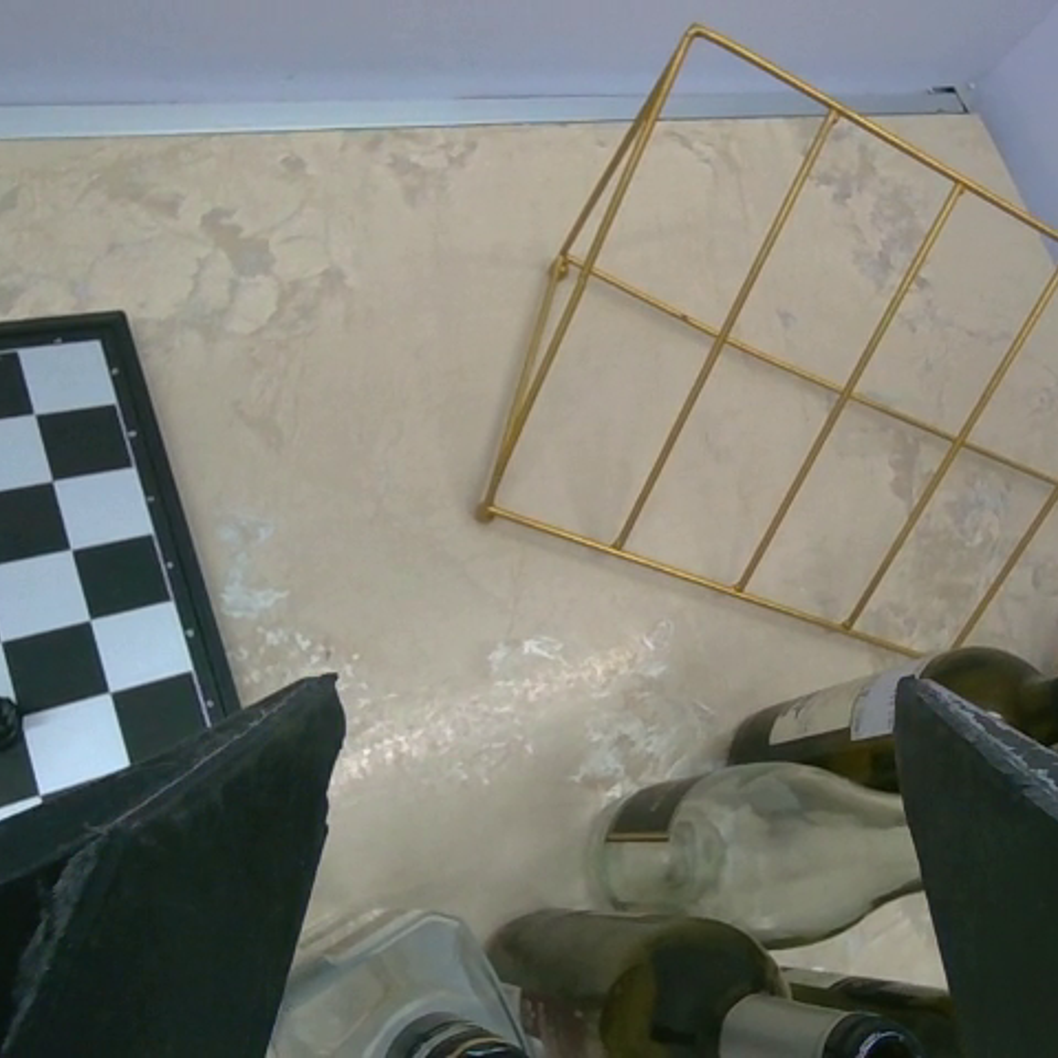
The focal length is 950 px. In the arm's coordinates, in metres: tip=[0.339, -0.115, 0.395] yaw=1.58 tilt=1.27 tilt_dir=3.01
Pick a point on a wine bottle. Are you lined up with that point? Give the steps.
Wine bottle: pixel (765, 847)
Going straight down, the gripper lands at: (327, 854)
Error right in the picture ≈ 0.154 m
Error up in the picture ≈ -0.002 m
Picture right, in the arm's axes = (cos(yaw), sin(yaw)) = (cos(1.58), sin(1.58)) = (-0.009, 1.000)
Picture up, in the arm's axes = (-sin(yaw), cos(yaw)) = (-1.000, -0.009)
Move = error right * picture right + error up * picture up = 0.154 * (-0.009, 1.000) + (-0.002) * (-1.000, -0.009) = (0.001, 0.154) m
Target = tip + move = (0.339, -0.115) + (0.001, 0.154) = (0.340, 0.039) m
Distance to move = sqrt(0.001^2 + 0.154^2) = 0.154 m
Lined up (within 0.02 m)? 0.154 >= 0.02, so no
